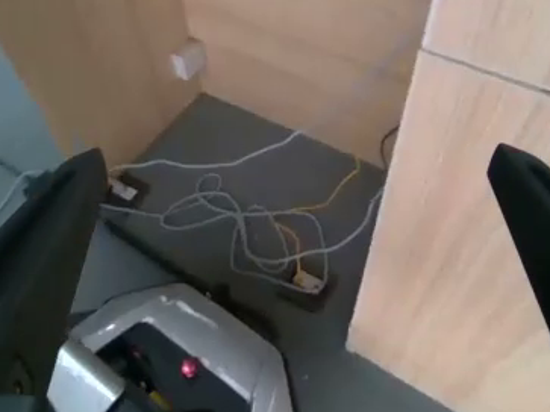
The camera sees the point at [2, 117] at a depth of 1.441 m.
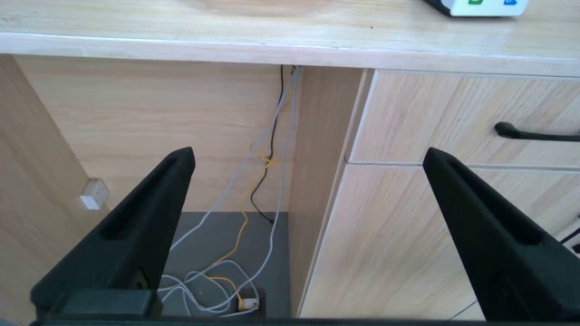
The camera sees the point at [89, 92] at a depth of 0.916 m.
